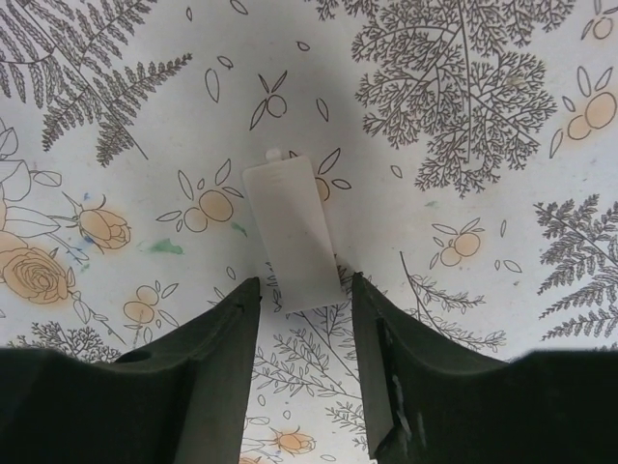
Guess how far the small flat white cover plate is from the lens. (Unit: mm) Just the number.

141

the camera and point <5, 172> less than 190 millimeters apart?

Yes.

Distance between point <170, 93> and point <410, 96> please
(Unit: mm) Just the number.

76

